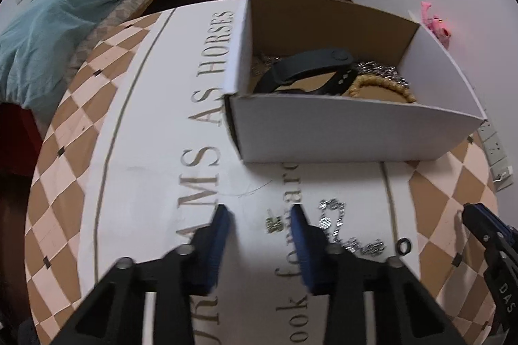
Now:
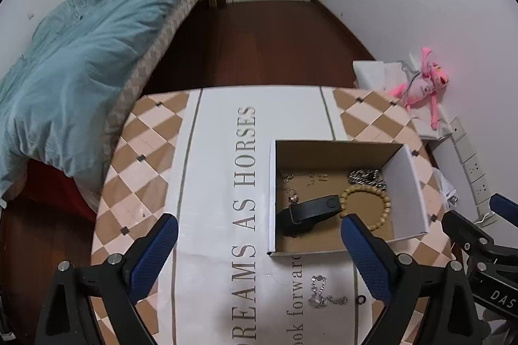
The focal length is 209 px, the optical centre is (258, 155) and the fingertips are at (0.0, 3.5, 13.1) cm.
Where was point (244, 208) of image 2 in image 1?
[207, 98]
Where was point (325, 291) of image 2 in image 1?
[344, 229]
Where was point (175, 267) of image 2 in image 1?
[104, 190]
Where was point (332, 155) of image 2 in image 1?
[333, 30]
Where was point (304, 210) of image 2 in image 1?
[296, 65]
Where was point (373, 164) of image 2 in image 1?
[387, 58]
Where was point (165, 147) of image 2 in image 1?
[124, 56]
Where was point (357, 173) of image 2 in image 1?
[367, 65]
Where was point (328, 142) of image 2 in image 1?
[326, 0]
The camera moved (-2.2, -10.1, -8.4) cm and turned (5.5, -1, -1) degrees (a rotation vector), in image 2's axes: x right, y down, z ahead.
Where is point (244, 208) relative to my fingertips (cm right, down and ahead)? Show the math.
Same point in image 1: (207, 98)
Lens distortion: small
With the camera's turn undone = (207, 98) rotated by (-5.5, 1, 1) degrees = (213, 118)
Disparity in y = 118 − 208 = -90 px
Pixels from centre = 118 − 155 = -37 px
Depth = (focal length × move down − pixels from centre × move ahead) ÷ disparity = (209 × (-10.1) − (-37) × (-8.4)) ÷ (-90) = (-2110.9 − 310.8) ÷ (-90) = -2421.7 ÷ (-90) = 26.9 cm
Right of the camera ≈ -1.8 cm
Down from the camera ≈ 7.0 cm
Offset = (right, down, depth) − fingertips = (-1.8, 7.0, 26.9) − (0.0, 3.5, 13.1) = (-1.8, 3.5, 13.8) cm
Between the fingers? no
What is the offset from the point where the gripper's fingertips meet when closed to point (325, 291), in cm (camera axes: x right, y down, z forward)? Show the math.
Same point in image 1: (344, 229)
Lens distortion: too large to triangulate
Depth ≈ 20.1 cm
Right of the camera ≈ 8.0 cm
Down from the camera ≈ 16.2 cm
Offset = (right, down, depth) − fingertips = (8.0, 16.2, 20.1) − (0.0, 3.5, 13.1) = (8.0, 12.7, 7.0) cm
Between the fingers? no
